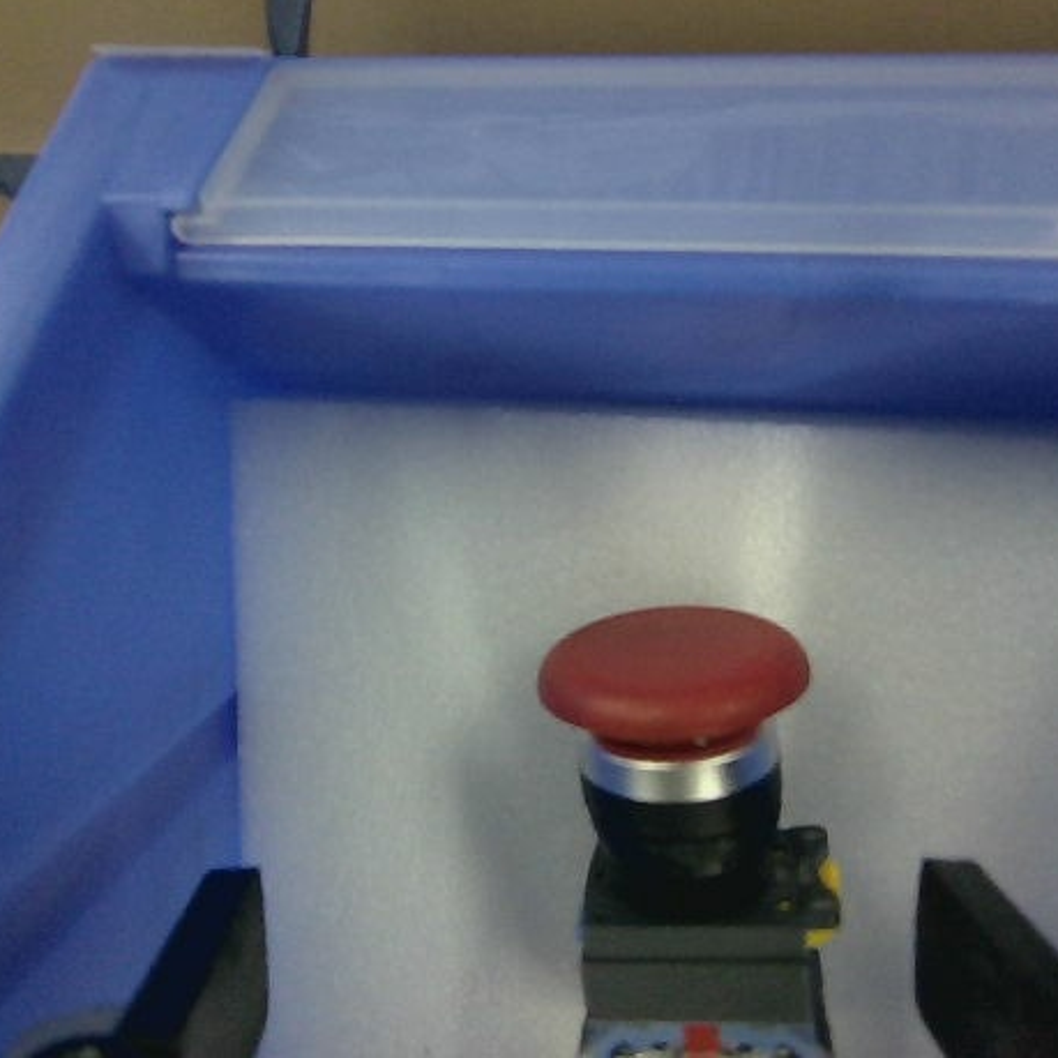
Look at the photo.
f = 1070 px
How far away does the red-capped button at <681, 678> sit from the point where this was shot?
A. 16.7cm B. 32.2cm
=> A.
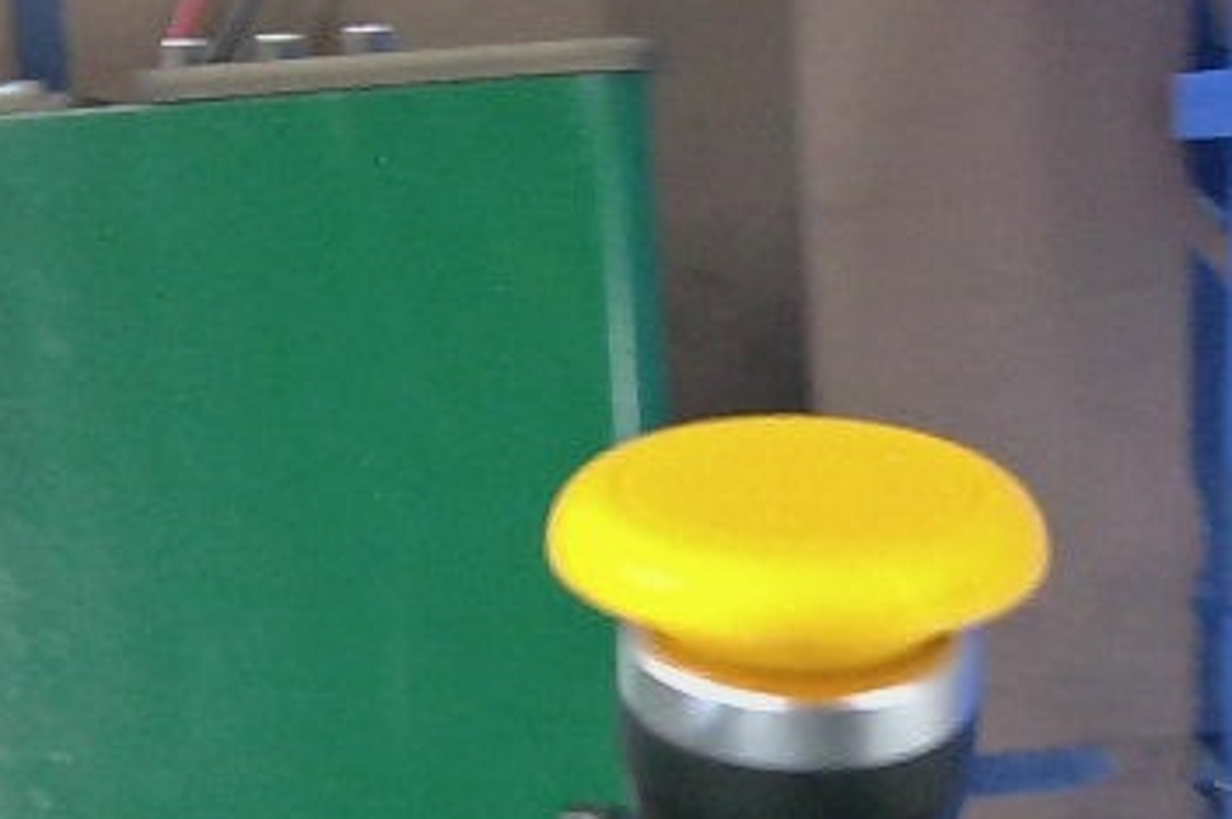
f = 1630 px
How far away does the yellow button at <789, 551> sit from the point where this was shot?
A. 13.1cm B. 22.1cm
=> A.
